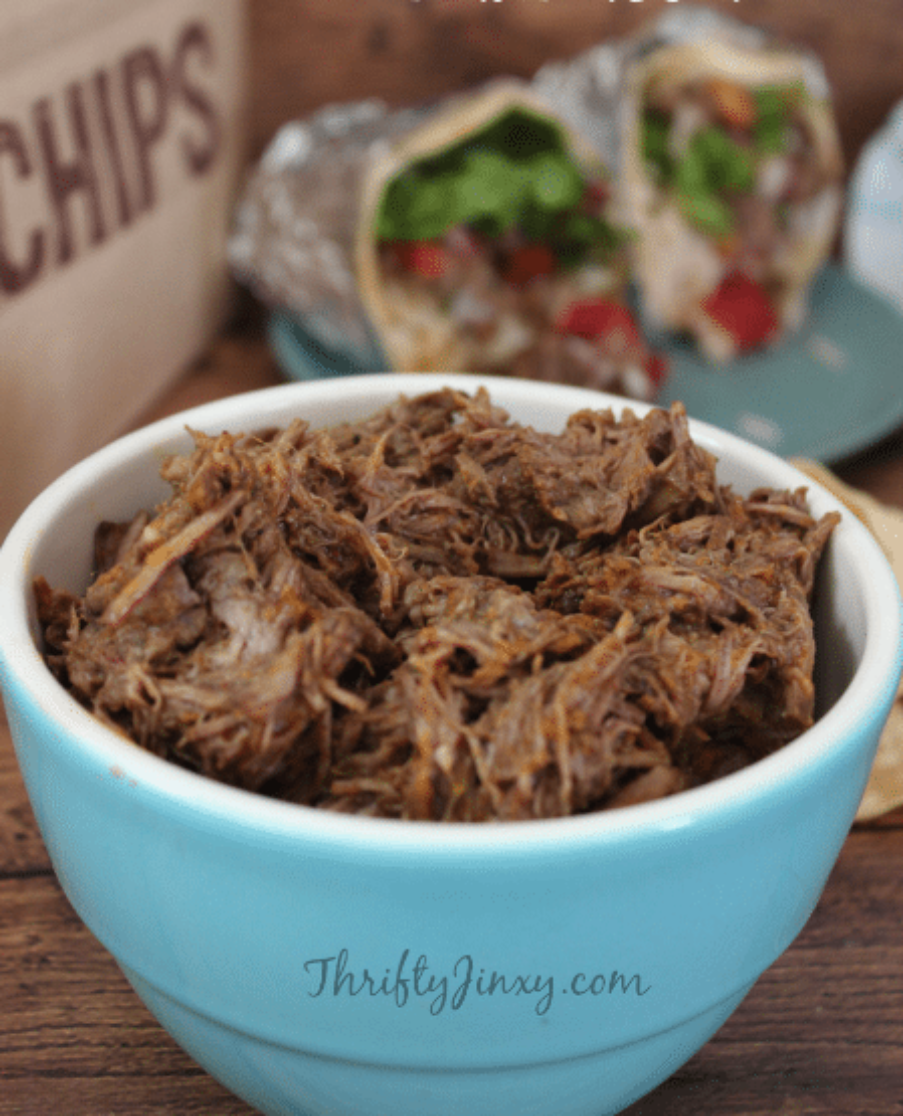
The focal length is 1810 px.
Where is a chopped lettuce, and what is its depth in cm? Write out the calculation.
Location: (495, 190)
Endpoints: (383, 196), (586, 186)
Apparent size = sqrt((586 - 383)^2 + (196 - 186)^2) = 203 px
True size: about 5.6 cm
Depth = focal length * true size / apparent size = 1810 * 5.6 / 203 = 49.9 cm
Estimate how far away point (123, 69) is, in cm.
43.3
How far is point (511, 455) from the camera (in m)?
0.317
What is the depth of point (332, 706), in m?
0.286
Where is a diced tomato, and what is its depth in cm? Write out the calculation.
Location: (598, 320)
Endpoints: (562, 316), (636, 326)
Apparent size = sqrt((636 - 562)^2 + (326 - 316)^2) = 75 px
True size: about 2.0 cm
Depth = focal length * true size / apparent size = 1810 * 2.0 / 75 = 48.3 cm
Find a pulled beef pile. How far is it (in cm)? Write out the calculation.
Location: (451, 612)
Endpoints: (41, 618), (807, 612)
Apparent size = sqrt((807 - 41)^2 + (618 - 612)^2) = 766 px
True size: about 12.4 cm
Depth = focal length * true size / apparent size = 1810 * 12.4 / 766 = 29.3 cm
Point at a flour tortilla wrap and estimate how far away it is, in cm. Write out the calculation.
Location: (688, 246)
Endpoints: (716, 358), (729, 45)
Apparent size = sqrt((729 - 716)^2 + (358 - 45)^2) = 313 px
True size: about 9.1 cm
Depth = focal length * true size / apparent size = 1810 * 9.1 / 313 = 52.6 cm
